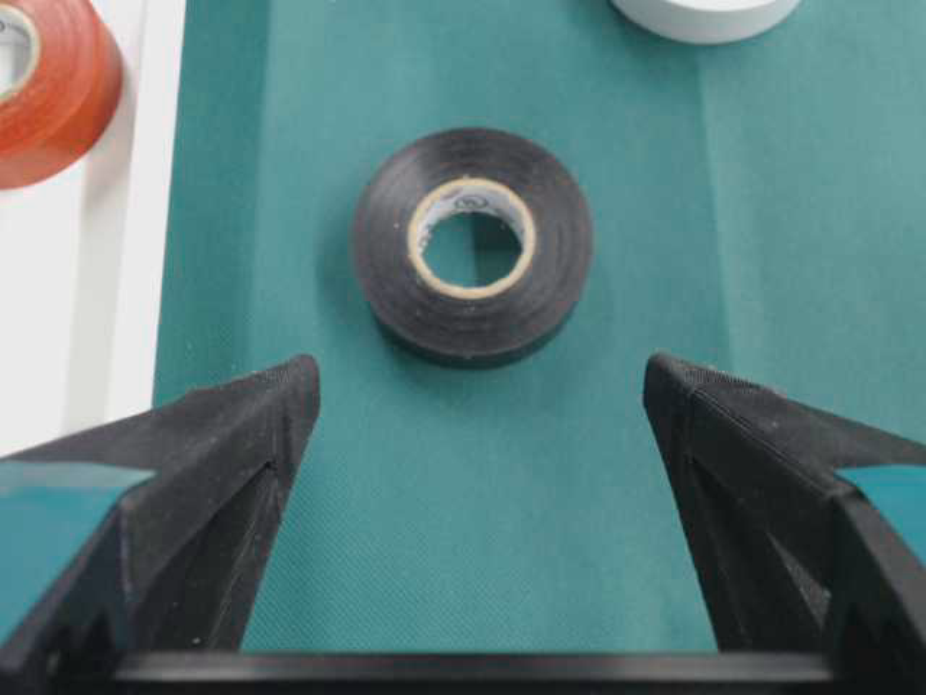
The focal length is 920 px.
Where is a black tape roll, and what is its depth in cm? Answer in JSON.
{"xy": [470, 170], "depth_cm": 26.9}
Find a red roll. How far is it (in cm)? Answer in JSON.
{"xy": [55, 115], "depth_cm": 27.6}
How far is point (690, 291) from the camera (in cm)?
27.7
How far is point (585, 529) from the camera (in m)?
0.259
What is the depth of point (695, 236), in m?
0.282
